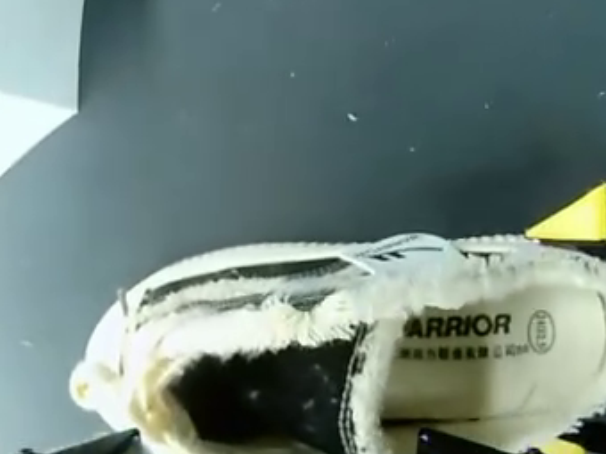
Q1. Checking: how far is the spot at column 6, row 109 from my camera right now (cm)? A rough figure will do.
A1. It's roughly 20 cm from the lens.

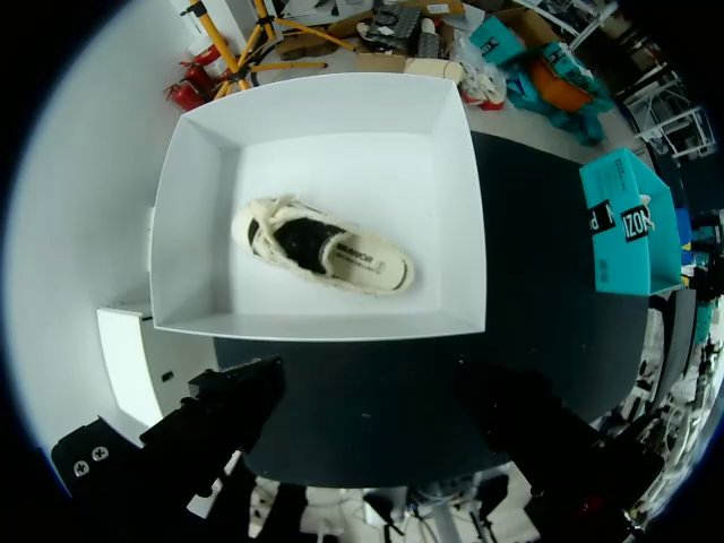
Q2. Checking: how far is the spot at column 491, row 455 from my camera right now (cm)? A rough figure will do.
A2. It's roughly 35 cm from the lens.

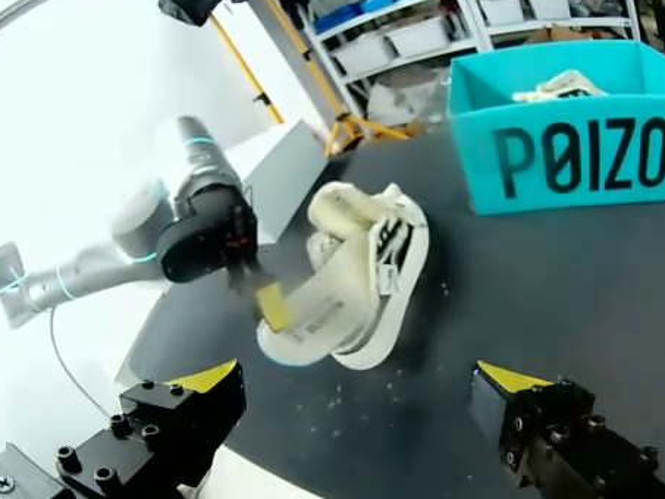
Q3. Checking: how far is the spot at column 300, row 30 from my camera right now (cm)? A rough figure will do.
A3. It's roughly 188 cm from the lens.

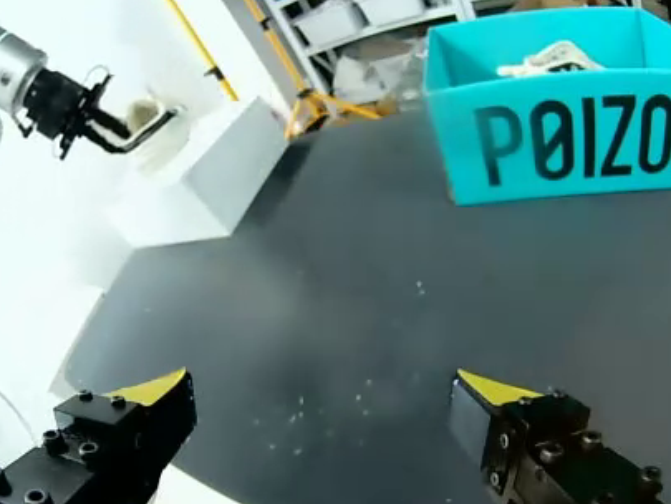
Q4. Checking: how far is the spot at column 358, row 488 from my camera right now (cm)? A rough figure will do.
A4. It's roughly 25 cm from the lens.

